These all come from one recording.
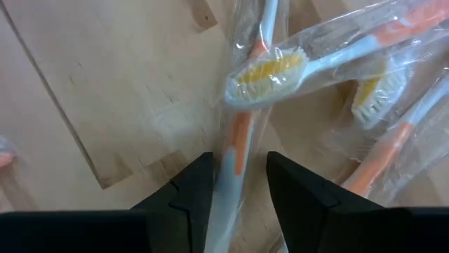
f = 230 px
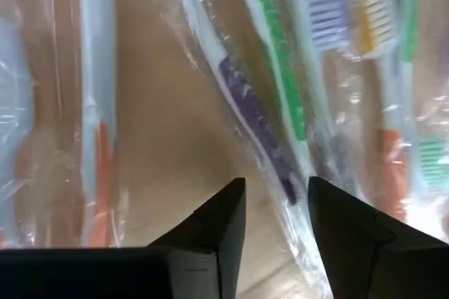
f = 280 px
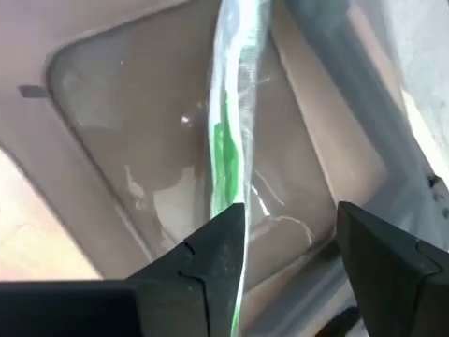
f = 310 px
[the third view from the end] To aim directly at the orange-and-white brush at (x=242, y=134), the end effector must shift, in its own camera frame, up.
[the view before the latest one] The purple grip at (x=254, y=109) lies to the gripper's left.
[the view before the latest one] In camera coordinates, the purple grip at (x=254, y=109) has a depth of four inches.
